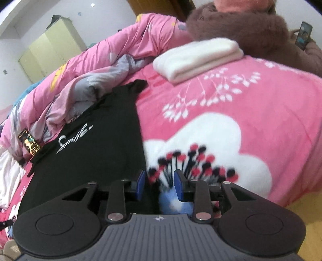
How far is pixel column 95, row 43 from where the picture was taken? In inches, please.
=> Pixel column 95, row 43 sits about 77 in away.
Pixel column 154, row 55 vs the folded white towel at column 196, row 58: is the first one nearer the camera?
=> no
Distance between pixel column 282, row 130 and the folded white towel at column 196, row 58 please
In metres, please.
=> Around 0.26 m, point to point.
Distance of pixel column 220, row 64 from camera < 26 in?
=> yes
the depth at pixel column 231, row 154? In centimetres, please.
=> Maybe 15 cm.
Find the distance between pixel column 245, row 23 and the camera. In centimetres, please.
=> Close to 27 cm.
